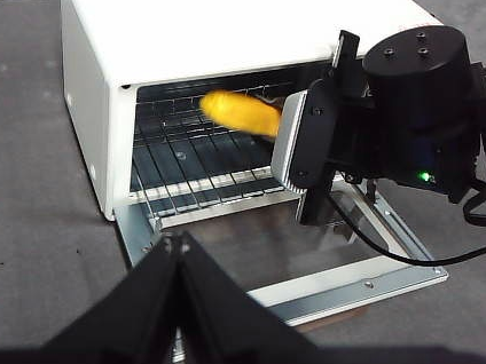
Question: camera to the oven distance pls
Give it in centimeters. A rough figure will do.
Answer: 48 centimetres

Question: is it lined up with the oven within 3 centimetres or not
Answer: yes

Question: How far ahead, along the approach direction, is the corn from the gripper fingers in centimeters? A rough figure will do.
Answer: 32 centimetres

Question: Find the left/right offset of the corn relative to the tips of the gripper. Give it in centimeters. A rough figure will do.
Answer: 5 centimetres right

